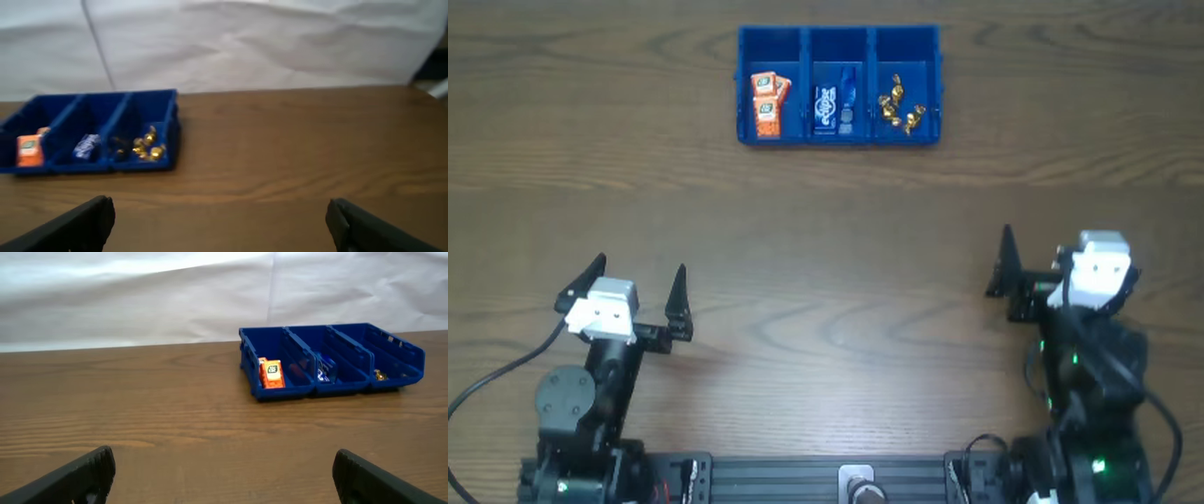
**How far would the fingers have to move in a straight line to touch the orange candy located at x=272, y=372?**
32.0 cm.

